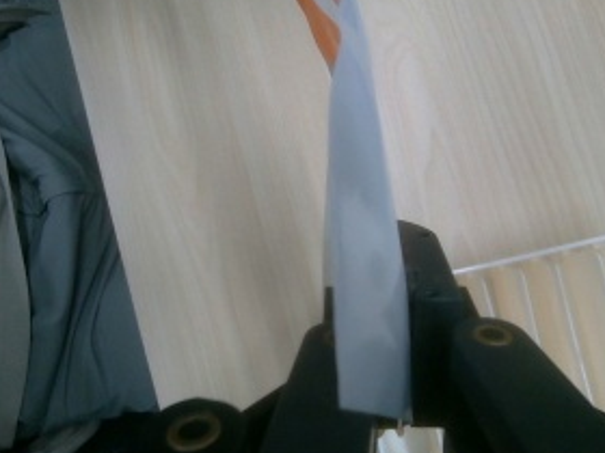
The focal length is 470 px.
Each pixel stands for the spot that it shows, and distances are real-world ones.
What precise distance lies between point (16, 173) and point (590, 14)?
0.517 m

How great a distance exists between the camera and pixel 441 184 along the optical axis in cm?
36.4

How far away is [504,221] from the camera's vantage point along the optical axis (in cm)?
35.9

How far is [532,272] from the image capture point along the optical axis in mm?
298

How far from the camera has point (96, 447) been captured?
510mm

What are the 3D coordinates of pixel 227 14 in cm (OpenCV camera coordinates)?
(-5.9, -17.3, 38.8)

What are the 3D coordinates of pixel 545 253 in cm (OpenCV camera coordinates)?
(16.5, 1.8, 30.4)

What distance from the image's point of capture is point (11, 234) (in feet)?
1.321

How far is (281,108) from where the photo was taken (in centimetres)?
37.8

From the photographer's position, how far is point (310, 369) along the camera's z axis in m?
0.068

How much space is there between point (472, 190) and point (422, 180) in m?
0.041

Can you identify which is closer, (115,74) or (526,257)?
(526,257)

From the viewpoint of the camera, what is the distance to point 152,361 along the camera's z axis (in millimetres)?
364

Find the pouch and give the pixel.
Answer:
[359, 236]

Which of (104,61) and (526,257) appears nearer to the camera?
(526,257)

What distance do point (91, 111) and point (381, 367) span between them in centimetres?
37.8

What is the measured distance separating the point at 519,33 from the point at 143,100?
12.25 inches
